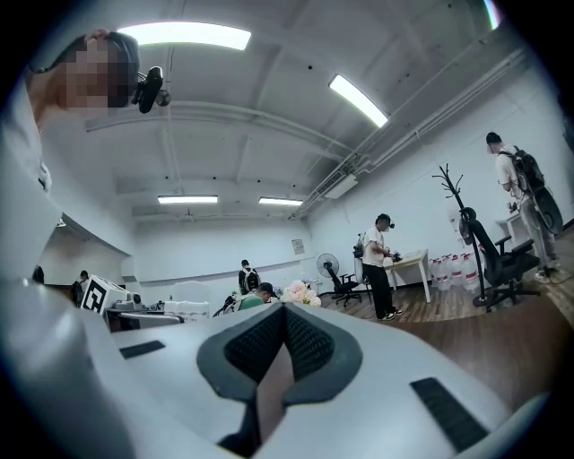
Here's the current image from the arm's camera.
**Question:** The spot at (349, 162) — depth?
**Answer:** Estimated at 269.5 centimeters.

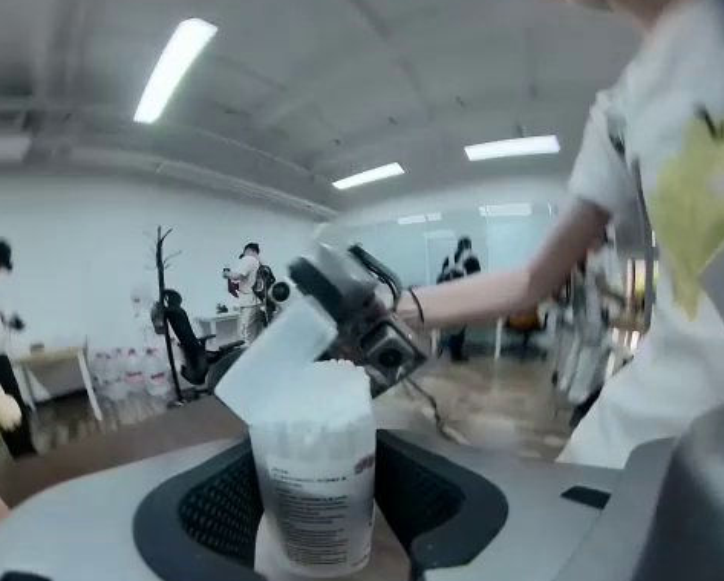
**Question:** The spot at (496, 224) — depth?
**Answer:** Estimated at 385.7 centimeters.

